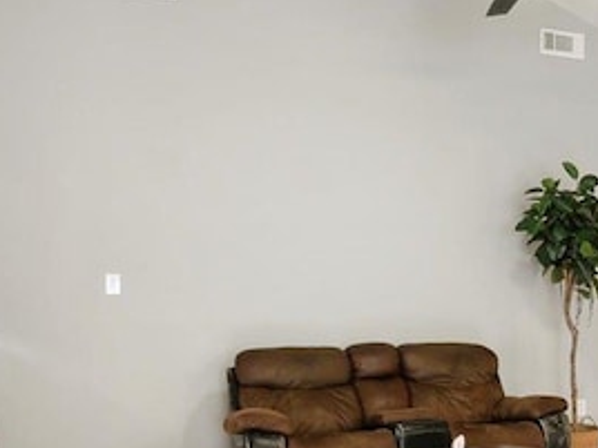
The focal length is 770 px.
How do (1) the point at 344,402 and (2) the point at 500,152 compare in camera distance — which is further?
(2) the point at 500,152

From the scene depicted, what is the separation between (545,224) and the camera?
541 centimetres

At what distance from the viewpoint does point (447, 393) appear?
5.04 metres

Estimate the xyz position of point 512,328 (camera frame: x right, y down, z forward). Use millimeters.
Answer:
(1644, 808, 5747)

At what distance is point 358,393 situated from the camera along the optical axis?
16.4ft

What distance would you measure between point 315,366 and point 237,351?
588mm

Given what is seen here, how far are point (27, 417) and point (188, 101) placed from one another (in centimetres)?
223

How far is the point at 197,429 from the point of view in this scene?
5144mm

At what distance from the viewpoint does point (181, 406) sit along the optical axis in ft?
16.8

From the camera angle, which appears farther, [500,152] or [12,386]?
[500,152]

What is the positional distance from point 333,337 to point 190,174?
1.46m

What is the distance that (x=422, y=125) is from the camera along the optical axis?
18.7 ft

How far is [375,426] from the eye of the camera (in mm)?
4777

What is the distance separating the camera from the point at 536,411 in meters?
4.58

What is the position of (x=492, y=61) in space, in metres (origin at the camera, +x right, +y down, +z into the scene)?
(1.50, -1.25, 5.91)

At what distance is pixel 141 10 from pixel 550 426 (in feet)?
12.2

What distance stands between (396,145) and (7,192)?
101 inches

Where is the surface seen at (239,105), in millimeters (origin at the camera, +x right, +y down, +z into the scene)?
(-372, -783, 5403)

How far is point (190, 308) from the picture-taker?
5.21 m

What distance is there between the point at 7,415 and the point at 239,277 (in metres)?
1.62
